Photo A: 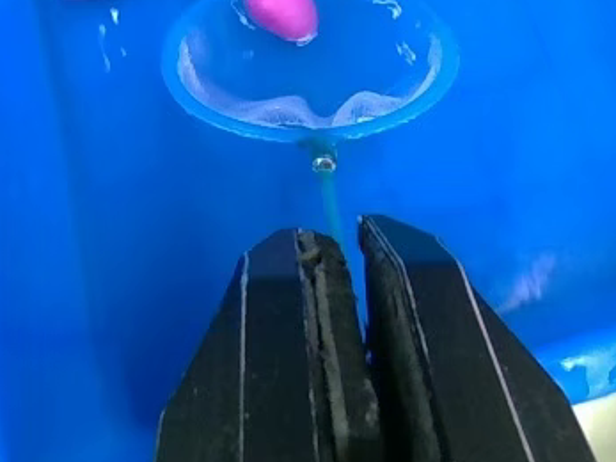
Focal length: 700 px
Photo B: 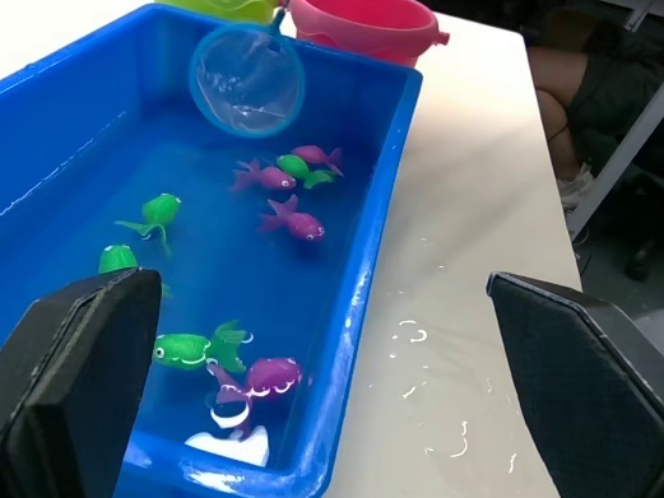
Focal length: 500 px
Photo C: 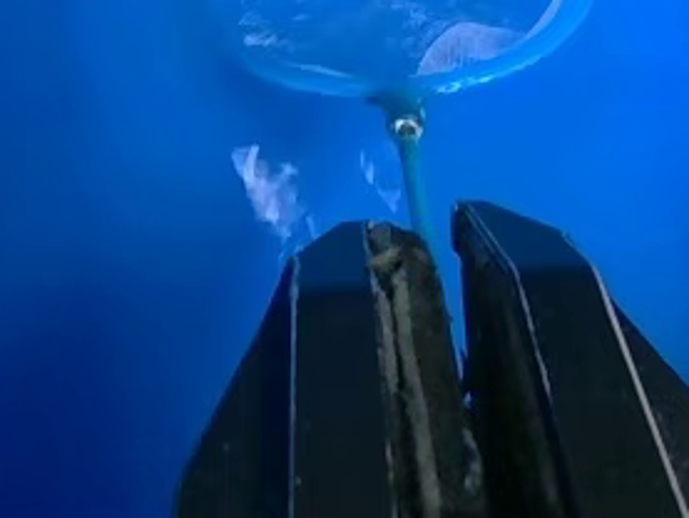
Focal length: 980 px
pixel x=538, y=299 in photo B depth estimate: 83 millimeters
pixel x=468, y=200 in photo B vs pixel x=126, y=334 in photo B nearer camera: Pixel x=126, y=334 in photo B
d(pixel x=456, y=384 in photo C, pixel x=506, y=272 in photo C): 10 millimeters
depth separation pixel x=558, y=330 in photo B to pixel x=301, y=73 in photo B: 238 millimeters
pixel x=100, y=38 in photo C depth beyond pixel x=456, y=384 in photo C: 80 millimeters
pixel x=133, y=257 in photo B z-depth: 238 millimeters
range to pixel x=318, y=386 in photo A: 65 millimeters
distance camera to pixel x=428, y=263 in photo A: 77 millimeters
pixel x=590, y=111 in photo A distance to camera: 191 millimeters
